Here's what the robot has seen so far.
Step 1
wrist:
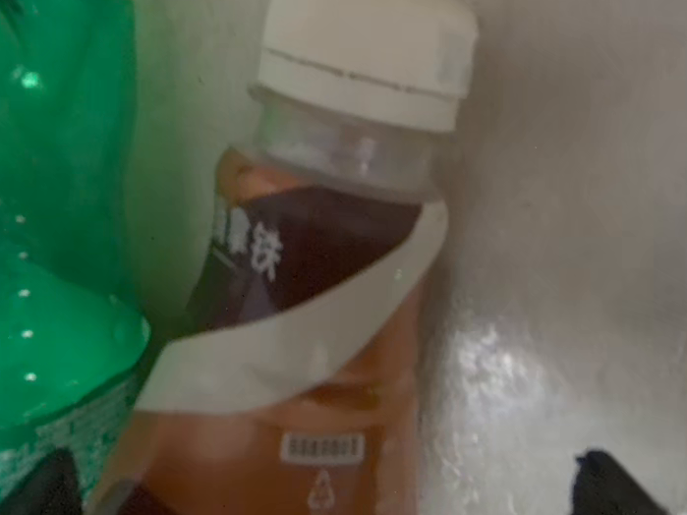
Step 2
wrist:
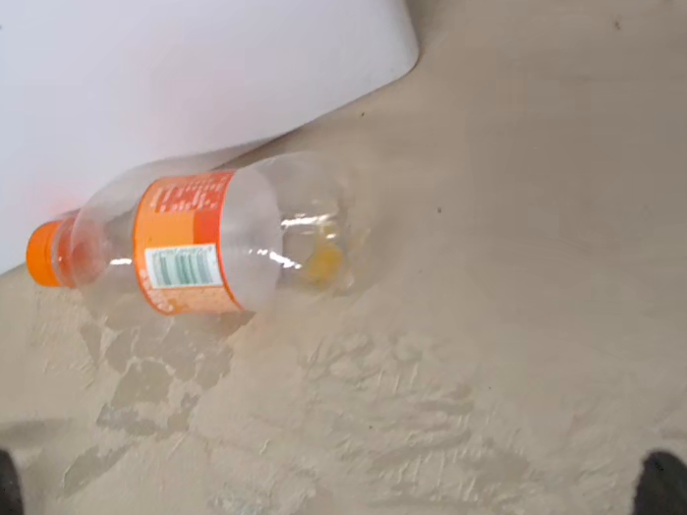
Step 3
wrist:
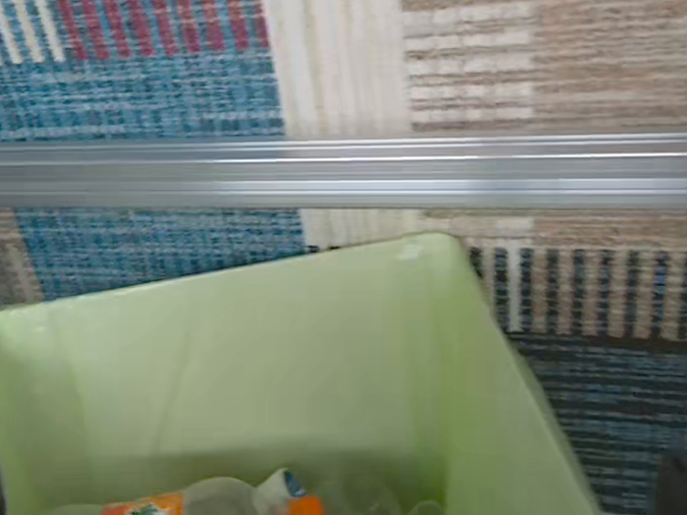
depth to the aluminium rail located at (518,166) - 34 centimetres
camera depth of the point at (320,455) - 46 centimetres
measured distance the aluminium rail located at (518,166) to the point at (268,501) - 22 centimetres
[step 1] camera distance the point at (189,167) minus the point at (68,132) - 3 centimetres
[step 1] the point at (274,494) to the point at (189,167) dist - 6 centimetres
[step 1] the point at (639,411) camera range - 12 centimetres
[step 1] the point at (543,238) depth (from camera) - 12 centimetres
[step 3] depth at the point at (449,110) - 36 centimetres
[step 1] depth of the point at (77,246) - 11 centimetres
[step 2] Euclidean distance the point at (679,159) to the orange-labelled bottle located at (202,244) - 19 centimetres
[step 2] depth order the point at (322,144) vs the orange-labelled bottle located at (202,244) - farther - The point at (322,144)
